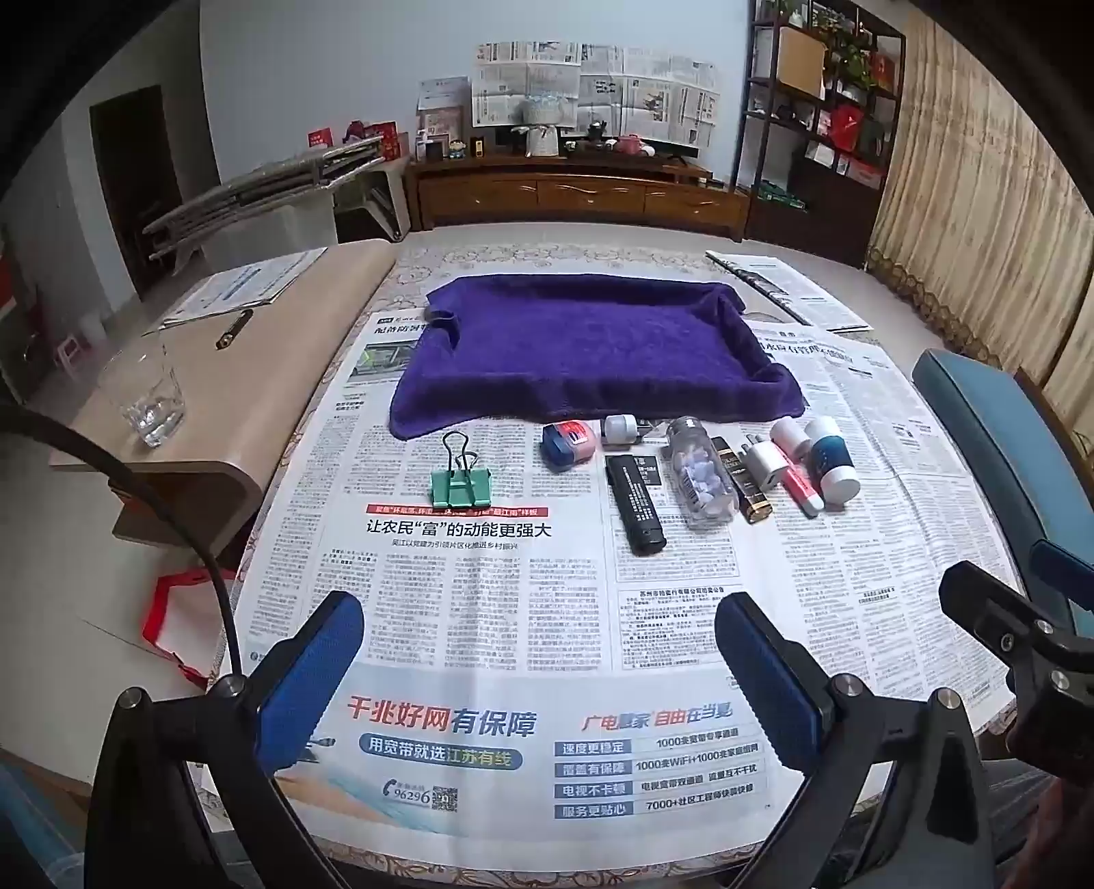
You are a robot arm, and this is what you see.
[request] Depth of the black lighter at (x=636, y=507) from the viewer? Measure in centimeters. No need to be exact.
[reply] Its depth is about 29cm.
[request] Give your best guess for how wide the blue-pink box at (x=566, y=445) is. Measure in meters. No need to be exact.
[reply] Best guess: 0.04m.
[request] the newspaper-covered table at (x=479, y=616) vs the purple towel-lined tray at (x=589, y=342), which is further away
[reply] The purple towel-lined tray is further away.
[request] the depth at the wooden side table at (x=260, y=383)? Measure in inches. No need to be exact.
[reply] It's about 13in away.
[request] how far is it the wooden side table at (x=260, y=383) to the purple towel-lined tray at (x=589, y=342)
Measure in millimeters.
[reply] roughly 337mm
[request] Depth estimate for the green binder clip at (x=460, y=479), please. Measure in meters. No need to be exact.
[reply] Approximately 0.29m.
